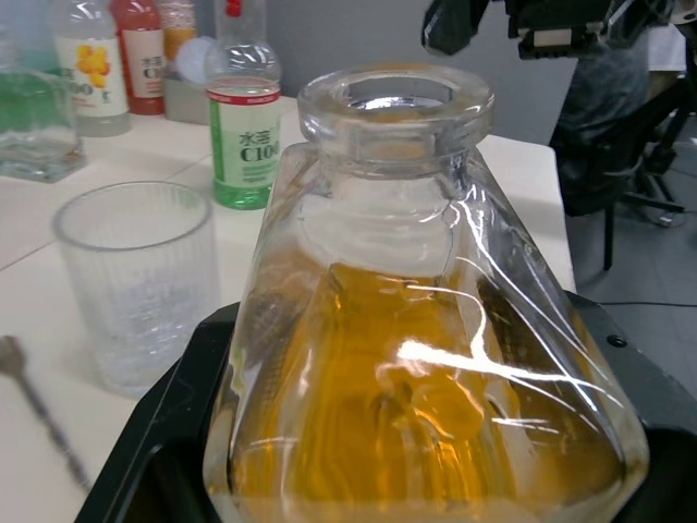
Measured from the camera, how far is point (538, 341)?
64 mm

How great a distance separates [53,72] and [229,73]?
0.273 metres

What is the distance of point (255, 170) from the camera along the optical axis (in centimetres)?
37.6

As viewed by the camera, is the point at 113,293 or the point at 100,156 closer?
the point at 113,293

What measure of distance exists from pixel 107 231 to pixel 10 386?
98 mm

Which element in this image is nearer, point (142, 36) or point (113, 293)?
point (113, 293)

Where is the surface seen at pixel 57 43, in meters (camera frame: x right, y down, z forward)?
(-0.307, -0.229, 0.446)

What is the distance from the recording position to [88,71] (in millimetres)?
459

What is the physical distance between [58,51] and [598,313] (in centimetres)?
56.9

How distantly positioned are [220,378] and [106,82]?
0.525 m

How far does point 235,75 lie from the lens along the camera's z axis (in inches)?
13.24

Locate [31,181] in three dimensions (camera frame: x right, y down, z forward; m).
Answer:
(-0.303, -0.075, 0.404)

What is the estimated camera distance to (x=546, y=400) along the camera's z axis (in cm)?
6.0

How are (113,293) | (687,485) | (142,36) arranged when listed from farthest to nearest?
1. (142,36)
2. (113,293)
3. (687,485)

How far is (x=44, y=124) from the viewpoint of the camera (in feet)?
1.256

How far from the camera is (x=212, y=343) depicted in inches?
2.71

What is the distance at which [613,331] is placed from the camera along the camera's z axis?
0.217 ft
